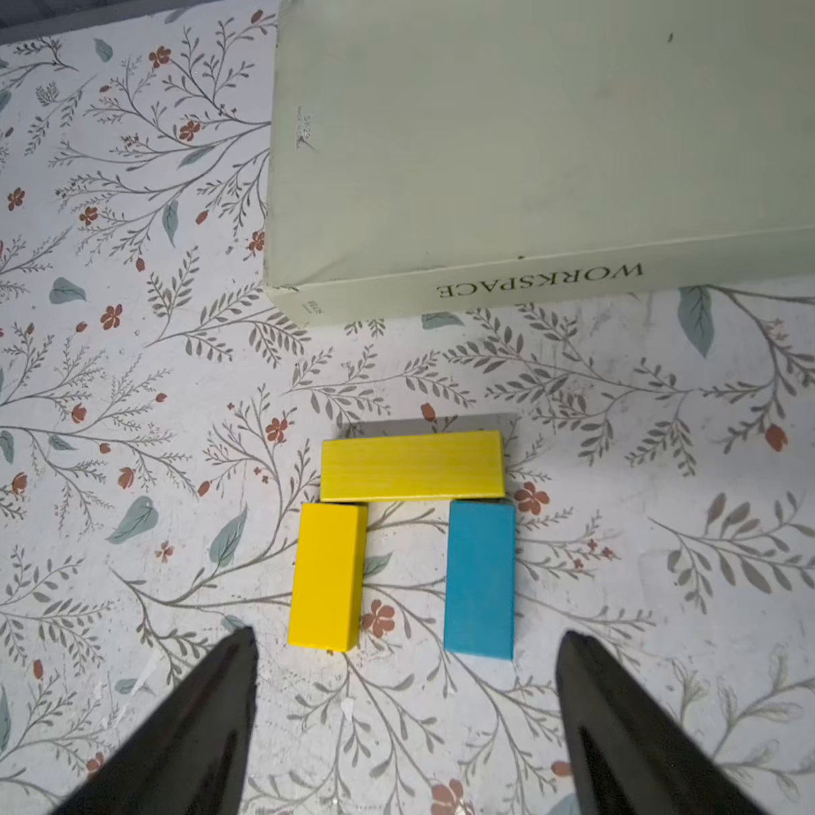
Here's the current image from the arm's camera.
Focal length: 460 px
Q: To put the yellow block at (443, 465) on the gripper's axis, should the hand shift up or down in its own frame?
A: Go down.
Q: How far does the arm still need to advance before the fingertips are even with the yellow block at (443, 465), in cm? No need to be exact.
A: 12 cm from the fingertips.
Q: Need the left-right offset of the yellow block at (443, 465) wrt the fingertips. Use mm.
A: It's 13 mm right.
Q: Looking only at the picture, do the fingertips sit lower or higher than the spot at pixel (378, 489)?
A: The fingertips are lower in the picture.
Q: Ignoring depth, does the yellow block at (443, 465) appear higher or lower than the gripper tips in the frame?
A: The yellow block at (443, 465) is higher in the frame.
